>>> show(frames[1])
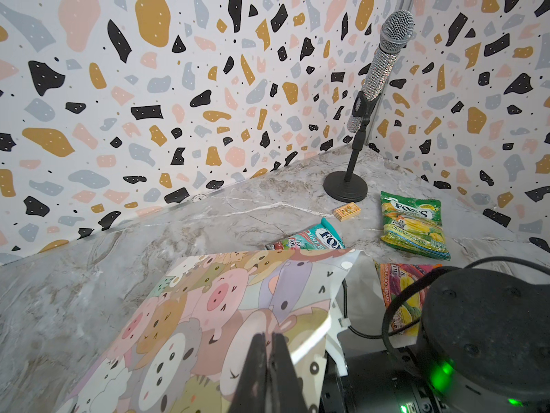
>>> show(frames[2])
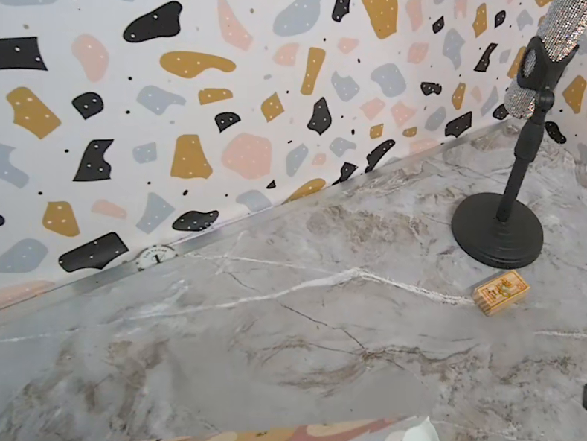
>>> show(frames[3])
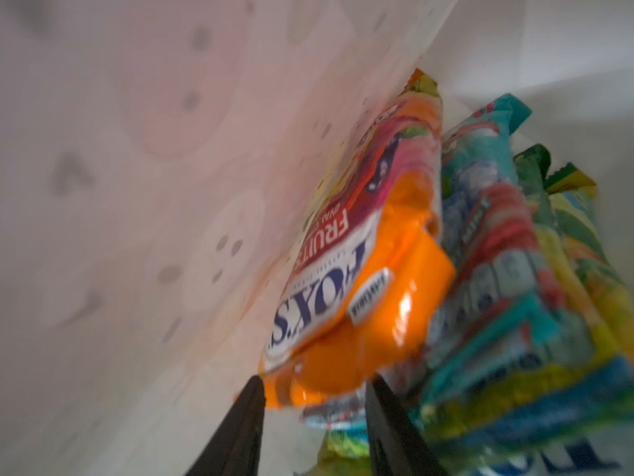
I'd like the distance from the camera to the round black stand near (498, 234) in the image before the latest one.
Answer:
About 55.2 cm from the camera.
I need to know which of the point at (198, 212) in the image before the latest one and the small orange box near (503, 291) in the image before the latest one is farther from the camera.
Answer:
The point at (198, 212) in the image before the latest one, I'd say.
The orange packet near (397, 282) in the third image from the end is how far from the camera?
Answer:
Estimated at 39.5 cm.
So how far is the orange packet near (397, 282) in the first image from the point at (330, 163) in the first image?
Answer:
I get 40.5 cm.
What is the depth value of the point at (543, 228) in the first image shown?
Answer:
Around 54.9 cm.
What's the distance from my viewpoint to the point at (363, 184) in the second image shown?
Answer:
About 64.3 cm.
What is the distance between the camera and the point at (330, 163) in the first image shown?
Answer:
Maybe 71.6 cm.
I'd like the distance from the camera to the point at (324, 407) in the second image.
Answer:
Depth: 43.7 cm.
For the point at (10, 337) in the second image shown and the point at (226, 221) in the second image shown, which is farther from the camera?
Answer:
The point at (226, 221) in the second image shown, it's more distant.
